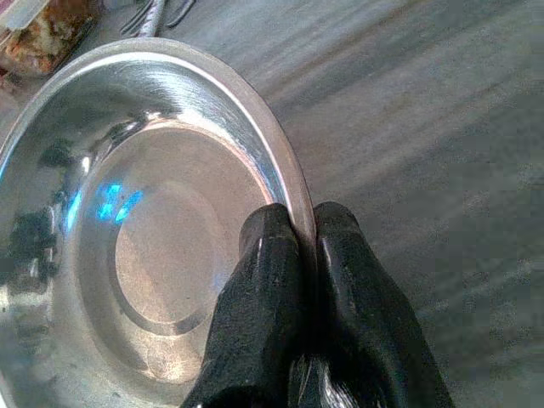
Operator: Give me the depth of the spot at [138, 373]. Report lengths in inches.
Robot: Around 5.5 inches
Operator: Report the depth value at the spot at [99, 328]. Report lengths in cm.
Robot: Around 15.0 centimeters
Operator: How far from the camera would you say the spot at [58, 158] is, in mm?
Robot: Around 153 millimeters
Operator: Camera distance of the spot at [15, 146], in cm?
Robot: Around 14.7 centimeters
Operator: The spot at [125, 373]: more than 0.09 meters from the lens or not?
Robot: Yes
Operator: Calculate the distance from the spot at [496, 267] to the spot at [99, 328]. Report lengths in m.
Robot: Around 0.153 meters
